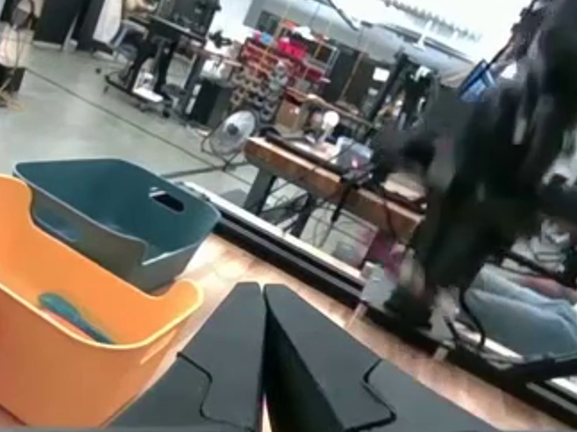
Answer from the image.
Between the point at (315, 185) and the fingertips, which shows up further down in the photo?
The fingertips.
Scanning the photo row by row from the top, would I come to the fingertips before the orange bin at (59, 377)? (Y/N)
Y.
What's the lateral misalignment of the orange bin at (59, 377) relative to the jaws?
Left by 9.5 centimeters.
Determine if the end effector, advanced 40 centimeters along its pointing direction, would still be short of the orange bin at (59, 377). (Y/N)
N.
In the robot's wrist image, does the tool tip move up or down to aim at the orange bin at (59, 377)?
Down.
